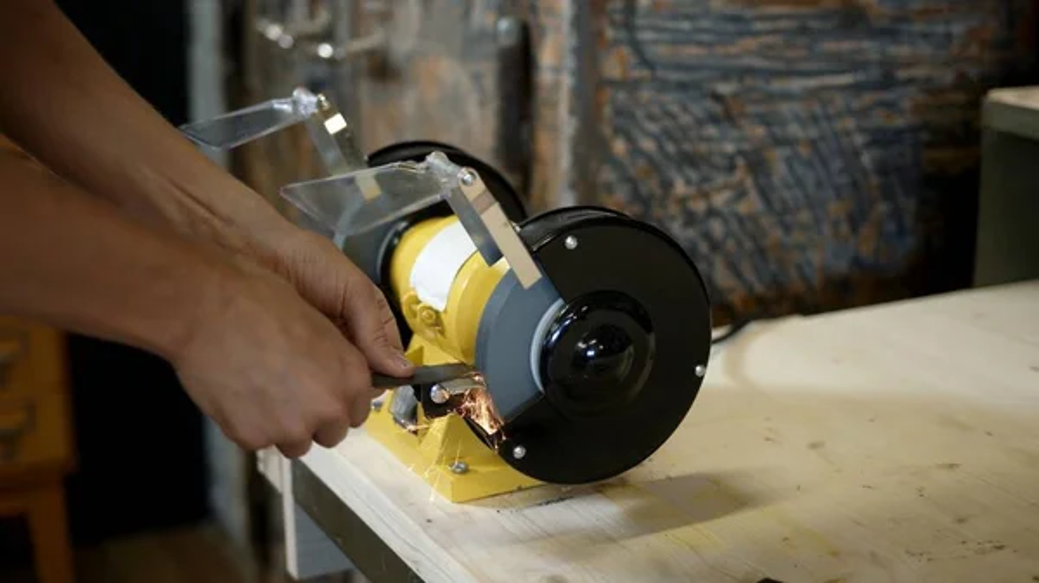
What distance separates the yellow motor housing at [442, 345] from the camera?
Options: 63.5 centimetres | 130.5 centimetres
130.5 centimetres
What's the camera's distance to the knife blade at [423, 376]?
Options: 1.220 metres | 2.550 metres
1.220 metres
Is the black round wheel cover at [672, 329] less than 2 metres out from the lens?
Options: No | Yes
Yes
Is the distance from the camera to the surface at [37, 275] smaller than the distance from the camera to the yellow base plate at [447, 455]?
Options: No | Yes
Yes
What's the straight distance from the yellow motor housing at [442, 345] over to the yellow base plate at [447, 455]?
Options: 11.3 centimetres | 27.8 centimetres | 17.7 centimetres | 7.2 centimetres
7.2 centimetres
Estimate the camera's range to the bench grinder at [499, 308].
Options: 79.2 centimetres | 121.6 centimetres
121.6 centimetres
